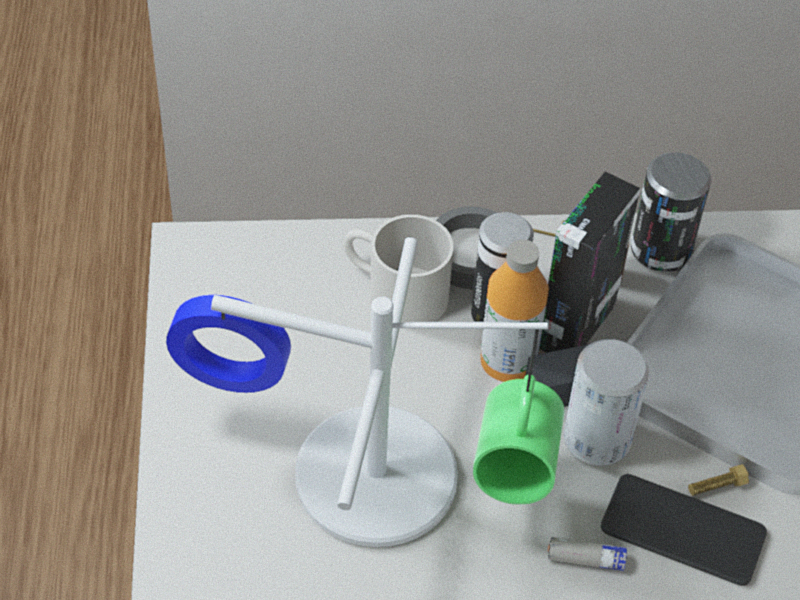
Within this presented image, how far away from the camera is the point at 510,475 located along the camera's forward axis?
1449 millimetres

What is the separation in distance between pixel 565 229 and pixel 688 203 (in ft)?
0.611

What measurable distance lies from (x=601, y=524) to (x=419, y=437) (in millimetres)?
192

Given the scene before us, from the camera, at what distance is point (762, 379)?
161.9cm

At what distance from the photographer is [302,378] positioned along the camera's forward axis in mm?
1606

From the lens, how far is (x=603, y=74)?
1.970 meters

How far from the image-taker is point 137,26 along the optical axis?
304.5 cm

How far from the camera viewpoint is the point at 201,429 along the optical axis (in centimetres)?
156.3

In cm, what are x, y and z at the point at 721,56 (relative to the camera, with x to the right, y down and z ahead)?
(39.2, -29.7, 195.8)

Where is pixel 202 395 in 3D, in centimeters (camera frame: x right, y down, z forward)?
(-19.5, 9.5, 158.8)

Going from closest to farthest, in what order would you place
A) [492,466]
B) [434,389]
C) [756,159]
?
[492,466] < [434,389] < [756,159]

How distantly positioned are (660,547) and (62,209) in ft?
5.085

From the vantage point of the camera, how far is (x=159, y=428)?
5.125 feet

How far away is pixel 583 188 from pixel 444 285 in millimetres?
558

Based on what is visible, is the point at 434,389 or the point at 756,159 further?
the point at 756,159

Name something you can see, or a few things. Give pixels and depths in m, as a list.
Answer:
- bottle (513, 303): 1.517 m

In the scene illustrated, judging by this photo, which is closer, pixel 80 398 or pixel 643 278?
pixel 643 278

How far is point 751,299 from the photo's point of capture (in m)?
1.685
